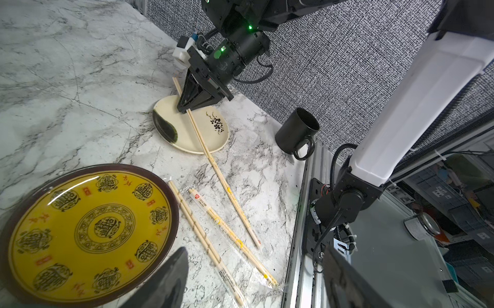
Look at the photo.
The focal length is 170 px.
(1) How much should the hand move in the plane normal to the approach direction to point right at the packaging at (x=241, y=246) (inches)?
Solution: To line the gripper up with the packaging at (x=241, y=246) in its own frame, it should move 0.7 inches left and 5.8 inches down.
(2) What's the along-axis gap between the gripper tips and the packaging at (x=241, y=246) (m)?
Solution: The along-axis distance from the fingertips to the packaging at (x=241, y=246) works out to 0.117 meters.
